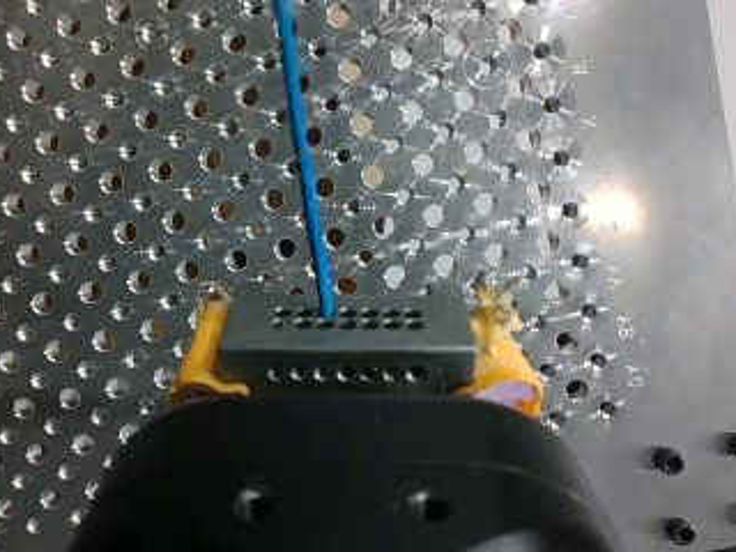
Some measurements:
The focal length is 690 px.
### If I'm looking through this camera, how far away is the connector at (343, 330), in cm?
Approx. 11.3 cm

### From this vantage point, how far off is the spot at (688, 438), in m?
Approx. 0.278 m

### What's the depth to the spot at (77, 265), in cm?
Approx. 27.1 cm

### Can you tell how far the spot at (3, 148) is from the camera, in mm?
Approx. 268 mm

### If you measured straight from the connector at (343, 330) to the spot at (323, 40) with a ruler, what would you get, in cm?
Approx. 17.7 cm

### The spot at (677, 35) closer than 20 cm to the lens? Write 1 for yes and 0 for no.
0

